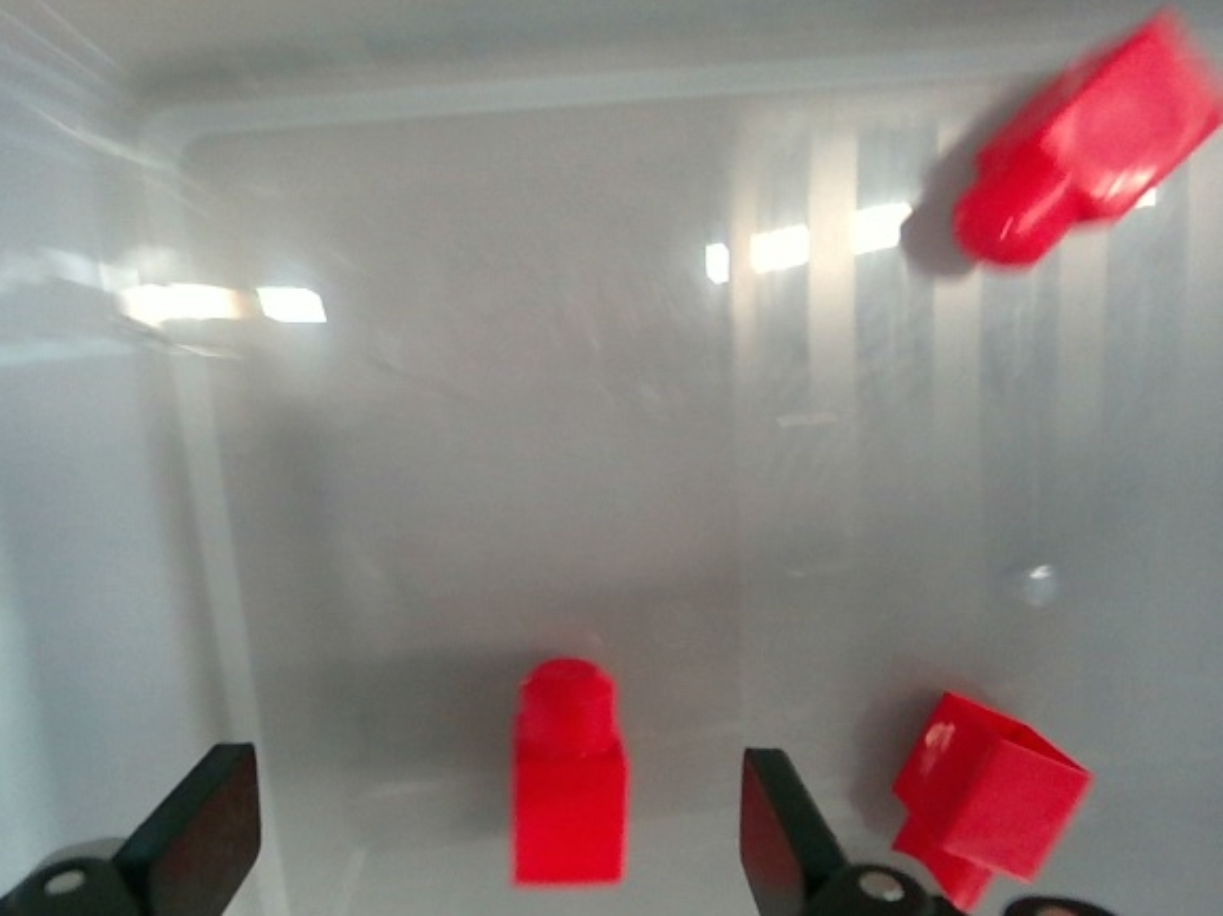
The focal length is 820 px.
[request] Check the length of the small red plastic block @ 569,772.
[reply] Roughly 61 mm.
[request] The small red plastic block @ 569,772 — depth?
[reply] Roughly 221 mm.
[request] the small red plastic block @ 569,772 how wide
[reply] Roughly 32 mm.
